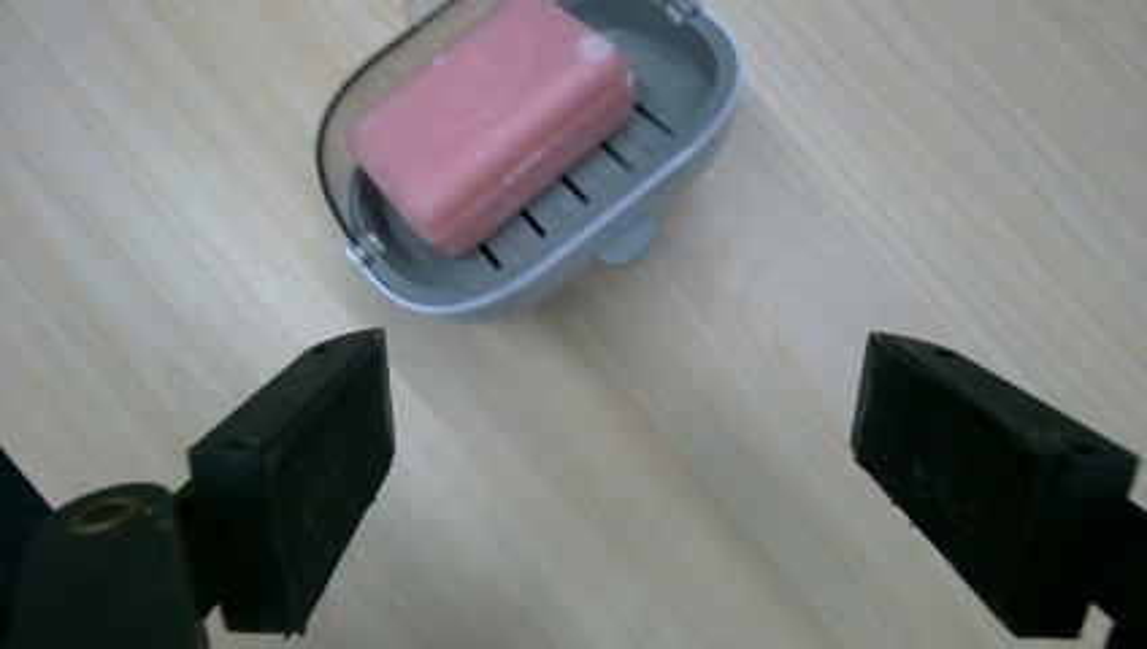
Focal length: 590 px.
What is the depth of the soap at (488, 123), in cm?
16.3
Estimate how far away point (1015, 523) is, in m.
0.067
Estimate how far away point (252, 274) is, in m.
0.220
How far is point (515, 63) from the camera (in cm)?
16.3
